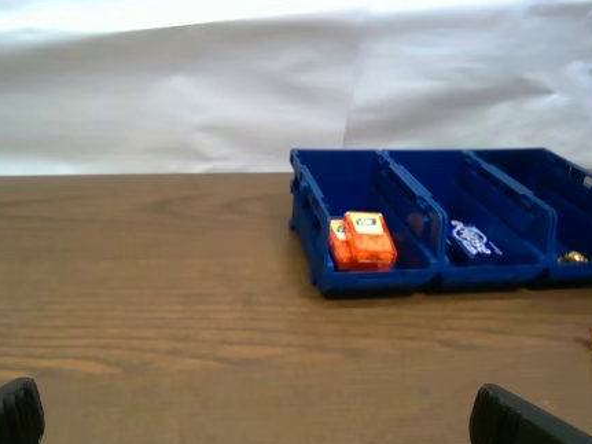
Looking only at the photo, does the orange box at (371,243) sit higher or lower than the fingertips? The orange box at (371,243) is higher in the photo.
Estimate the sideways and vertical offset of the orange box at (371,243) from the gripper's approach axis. The in-plane displacement from the gripper axis to the orange box at (371,243) amounts to 89 mm right and 97 mm down.
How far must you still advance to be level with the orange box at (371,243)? About 281 mm, forward only.
